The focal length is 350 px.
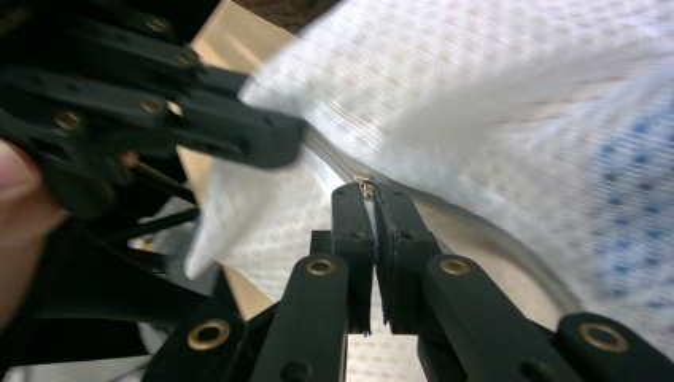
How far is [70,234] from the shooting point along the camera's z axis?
1.100 feet

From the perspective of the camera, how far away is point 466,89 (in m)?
0.117

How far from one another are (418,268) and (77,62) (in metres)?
0.147

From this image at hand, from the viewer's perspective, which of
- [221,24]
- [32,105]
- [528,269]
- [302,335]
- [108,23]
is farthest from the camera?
[221,24]

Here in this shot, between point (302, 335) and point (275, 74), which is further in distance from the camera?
point (275, 74)

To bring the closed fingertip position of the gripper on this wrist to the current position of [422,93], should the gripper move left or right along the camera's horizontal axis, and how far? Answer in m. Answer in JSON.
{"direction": "right", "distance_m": 0.020}

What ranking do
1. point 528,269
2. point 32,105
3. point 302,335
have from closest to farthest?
point 302,335 → point 32,105 → point 528,269

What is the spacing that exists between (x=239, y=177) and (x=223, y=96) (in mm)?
68

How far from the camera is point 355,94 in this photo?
119mm

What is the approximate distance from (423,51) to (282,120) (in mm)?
56

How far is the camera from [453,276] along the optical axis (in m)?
0.065

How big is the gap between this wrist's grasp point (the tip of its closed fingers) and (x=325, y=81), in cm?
4.5

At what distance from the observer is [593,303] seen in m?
0.093

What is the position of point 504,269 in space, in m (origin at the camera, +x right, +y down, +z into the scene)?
(0.058, 0.027, 0.118)

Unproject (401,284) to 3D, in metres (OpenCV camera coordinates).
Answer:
(0.014, 0.020, 0.074)

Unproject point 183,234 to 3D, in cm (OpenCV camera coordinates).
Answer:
(-63.5, 18.4, 143.2)

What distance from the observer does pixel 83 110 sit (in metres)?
0.090

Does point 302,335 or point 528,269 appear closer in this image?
point 302,335

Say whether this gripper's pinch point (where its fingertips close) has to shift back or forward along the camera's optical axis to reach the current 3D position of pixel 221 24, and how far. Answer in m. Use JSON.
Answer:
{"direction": "forward", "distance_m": 0.278}

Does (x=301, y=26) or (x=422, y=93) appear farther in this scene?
(x=301, y=26)

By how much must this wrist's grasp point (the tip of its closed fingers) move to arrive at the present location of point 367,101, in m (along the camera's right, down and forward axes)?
(0.002, -0.037, 0.007)

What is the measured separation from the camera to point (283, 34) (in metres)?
0.298

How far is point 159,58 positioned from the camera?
0.109 m

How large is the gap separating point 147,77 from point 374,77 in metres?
0.077

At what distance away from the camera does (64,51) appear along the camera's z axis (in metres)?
0.129

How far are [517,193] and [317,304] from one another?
0.257ft

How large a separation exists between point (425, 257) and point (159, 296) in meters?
0.430
